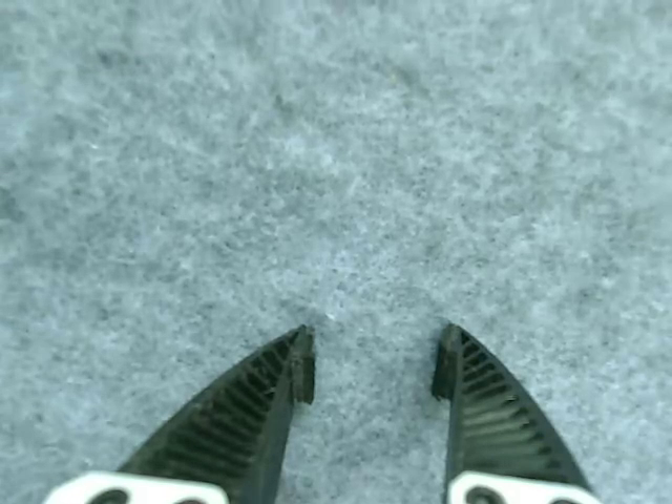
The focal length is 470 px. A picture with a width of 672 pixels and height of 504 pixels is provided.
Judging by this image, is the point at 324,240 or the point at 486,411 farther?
the point at 324,240

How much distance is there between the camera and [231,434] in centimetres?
8.6

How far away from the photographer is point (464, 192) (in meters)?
0.12

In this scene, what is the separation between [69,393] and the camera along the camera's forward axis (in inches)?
4.47

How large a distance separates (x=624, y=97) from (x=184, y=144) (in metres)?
0.11

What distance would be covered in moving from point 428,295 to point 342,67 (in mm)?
59

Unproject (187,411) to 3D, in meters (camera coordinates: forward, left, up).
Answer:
(0.090, 0.030, -0.030)

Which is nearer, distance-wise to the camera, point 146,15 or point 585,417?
point 146,15

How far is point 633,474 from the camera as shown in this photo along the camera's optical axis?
13.0cm

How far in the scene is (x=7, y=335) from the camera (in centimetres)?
11.1

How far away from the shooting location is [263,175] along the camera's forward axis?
0.11 m

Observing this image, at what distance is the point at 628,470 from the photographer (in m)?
0.13

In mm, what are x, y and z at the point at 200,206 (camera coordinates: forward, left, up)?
(112, 35, 11)

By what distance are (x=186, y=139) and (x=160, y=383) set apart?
2.32 inches

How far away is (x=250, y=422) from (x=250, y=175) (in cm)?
5.5

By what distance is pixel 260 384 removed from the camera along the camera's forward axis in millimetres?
99

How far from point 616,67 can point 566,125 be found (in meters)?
0.02

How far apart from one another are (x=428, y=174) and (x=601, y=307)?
0.189 ft

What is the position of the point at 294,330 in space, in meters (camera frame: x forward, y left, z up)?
(0.114, 0.013, -0.019)

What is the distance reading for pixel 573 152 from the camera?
0.394 feet

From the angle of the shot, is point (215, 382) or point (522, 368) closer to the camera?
point (215, 382)
